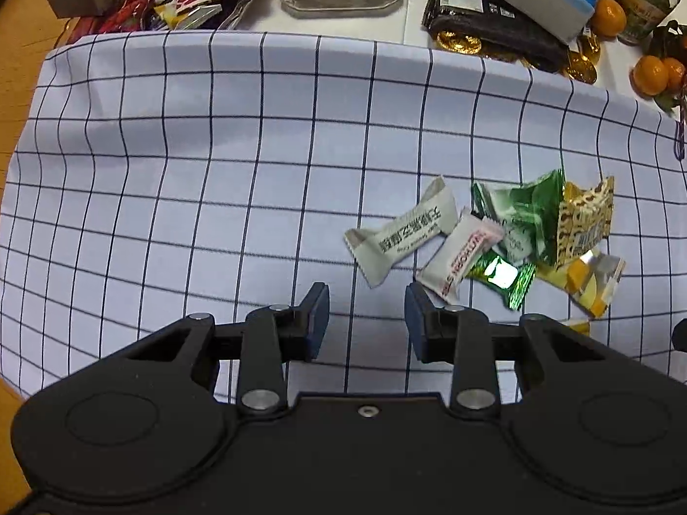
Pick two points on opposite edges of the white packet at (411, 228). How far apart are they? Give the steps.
Physical size ≈ 7.9 cm
Edge pixels: (356, 261), (454, 203)
Size in pixels = √((454 − 356)² + (261 − 203)²) = 114 px
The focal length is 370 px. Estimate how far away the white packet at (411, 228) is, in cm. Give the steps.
Distance from the camera = focal length × physical size ÷ size in pixels = 370 × 7.9 ÷ 114 = 25.6 cm
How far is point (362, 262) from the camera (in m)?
0.24
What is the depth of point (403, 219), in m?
0.24
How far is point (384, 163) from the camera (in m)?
0.28
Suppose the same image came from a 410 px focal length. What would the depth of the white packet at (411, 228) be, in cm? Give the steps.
Distance from the camera = focal length × physical size ÷ size in pixels = 410 × 7.9 ÷ 114 = 28.4 cm
